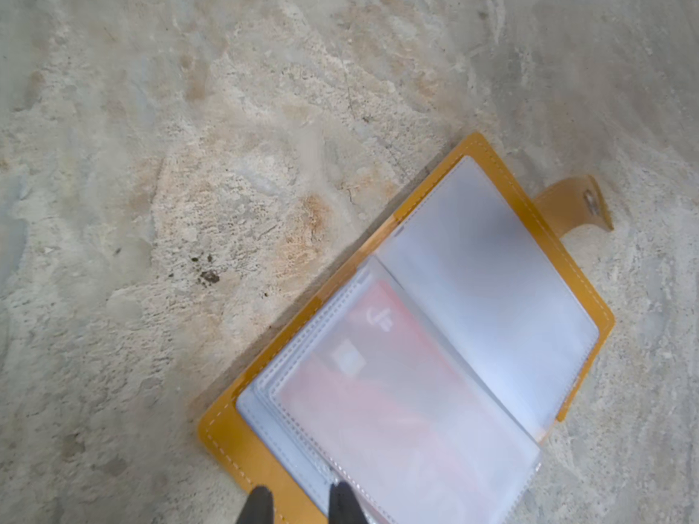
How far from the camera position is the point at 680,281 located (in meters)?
0.24

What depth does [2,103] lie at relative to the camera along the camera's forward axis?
4.47 inches

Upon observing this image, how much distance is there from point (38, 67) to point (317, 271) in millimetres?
111

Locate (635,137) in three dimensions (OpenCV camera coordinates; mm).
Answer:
(152, -63, 244)

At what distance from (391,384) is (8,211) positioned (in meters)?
0.13

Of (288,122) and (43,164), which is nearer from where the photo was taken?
(43,164)

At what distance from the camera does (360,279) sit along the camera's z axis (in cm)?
14.4

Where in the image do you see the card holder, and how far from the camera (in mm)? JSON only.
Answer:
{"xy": [230, 447], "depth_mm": 120}

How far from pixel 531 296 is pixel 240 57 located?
0.15 metres

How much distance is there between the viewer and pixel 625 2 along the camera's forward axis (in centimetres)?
26.3

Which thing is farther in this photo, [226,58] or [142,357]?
[226,58]

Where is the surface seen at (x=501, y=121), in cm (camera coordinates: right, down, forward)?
(6.9, -6.2, 20.3)

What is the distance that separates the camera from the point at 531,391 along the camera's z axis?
170 millimetres

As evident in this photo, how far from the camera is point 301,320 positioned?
0.458 feet

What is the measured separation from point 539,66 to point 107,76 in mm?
202

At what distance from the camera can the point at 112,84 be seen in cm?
12.9

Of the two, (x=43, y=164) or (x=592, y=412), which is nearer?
(x=43, y=164)

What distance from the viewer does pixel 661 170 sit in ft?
0.81
